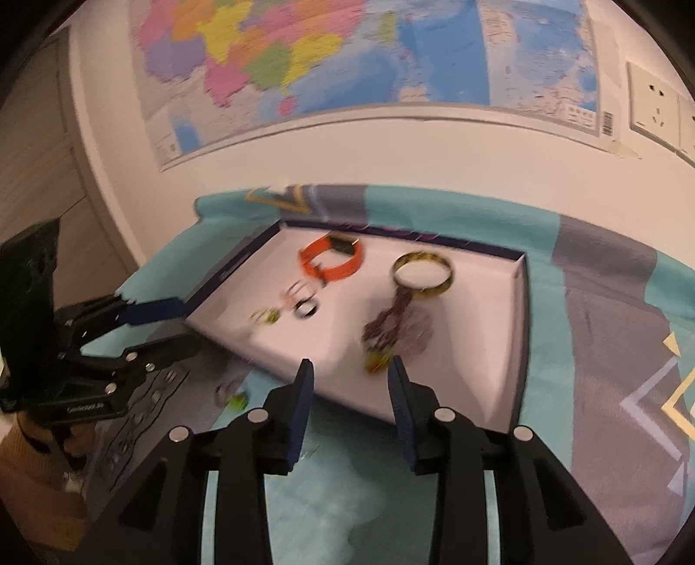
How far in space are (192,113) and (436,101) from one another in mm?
475

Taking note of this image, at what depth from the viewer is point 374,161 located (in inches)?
12.61

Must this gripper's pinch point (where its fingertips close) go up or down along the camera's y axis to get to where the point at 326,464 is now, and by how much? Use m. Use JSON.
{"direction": "down", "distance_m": 0.068}

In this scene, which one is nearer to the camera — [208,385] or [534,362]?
[534,362]

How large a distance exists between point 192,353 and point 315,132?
0.330 metres

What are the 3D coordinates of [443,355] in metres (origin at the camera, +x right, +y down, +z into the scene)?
(0.071, 0.041, 0.189)

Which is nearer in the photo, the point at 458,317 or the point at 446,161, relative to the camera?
the point at 458,317

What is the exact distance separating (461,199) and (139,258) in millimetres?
1523

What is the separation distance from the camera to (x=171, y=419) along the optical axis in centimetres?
18.1

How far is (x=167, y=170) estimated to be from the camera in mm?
540

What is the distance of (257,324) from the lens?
0.803 feet

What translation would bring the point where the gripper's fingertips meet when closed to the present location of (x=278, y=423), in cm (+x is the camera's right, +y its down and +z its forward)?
(-2.3, 0.1, -5.6)

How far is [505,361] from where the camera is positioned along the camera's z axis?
17.3cm

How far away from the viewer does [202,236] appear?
1.454 feet

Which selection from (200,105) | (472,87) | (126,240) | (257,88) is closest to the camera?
(472,87)

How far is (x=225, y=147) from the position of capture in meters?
0.409

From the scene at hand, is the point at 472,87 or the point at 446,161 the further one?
the point at 446,161

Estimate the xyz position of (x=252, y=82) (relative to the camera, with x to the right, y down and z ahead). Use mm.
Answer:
(-151, -342, 292)

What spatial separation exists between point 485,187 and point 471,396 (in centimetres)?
24.5

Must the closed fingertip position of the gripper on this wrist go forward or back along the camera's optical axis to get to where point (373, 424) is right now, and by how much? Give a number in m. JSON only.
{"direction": "forward", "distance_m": 0.032}

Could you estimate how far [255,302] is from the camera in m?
0.269

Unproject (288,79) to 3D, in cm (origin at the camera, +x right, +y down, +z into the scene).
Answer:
(-8.7, -31.5, 27.4)

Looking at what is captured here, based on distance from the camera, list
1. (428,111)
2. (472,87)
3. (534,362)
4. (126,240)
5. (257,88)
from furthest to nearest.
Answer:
1. (126,240)
2. (257,88)
3. (428,111)
4. (472,87)
5. (534,362)

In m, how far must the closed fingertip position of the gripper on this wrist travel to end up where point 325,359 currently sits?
0.080

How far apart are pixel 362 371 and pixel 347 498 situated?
3.68 inches

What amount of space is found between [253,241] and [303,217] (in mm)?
131

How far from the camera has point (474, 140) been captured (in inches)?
9.50
